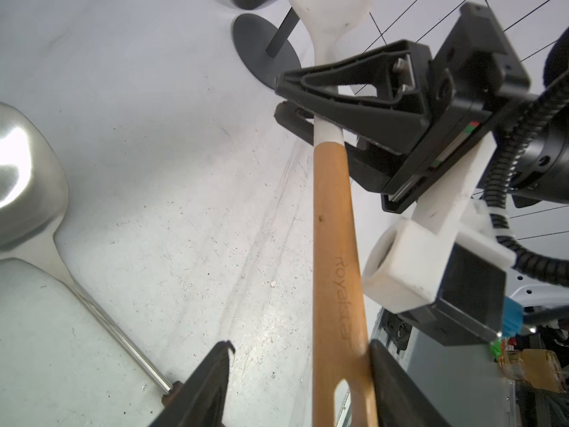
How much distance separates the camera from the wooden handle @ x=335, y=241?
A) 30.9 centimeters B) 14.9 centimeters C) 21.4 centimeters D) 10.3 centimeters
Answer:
D
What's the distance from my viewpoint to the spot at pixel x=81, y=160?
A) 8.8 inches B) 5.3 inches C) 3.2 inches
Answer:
A
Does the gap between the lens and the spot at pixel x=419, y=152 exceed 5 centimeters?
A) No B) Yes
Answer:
B
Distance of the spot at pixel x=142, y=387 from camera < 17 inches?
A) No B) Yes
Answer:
B
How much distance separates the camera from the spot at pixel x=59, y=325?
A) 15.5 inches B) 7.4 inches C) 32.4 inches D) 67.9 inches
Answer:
B
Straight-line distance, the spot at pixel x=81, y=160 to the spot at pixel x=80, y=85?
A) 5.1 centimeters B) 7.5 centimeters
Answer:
B
